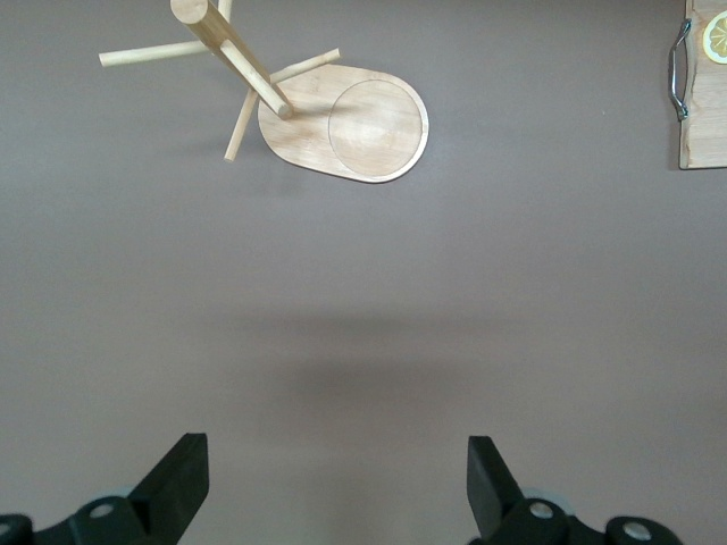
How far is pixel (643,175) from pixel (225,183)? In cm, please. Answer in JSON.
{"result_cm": 54.8}
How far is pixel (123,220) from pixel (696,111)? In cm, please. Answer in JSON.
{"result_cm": 75.3}
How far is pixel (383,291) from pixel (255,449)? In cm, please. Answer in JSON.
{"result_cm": 29.6}
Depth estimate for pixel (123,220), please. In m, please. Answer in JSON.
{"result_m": 0.595}
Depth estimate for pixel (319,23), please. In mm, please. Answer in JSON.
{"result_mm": 555}
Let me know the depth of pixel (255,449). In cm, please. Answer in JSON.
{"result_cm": 63.3}
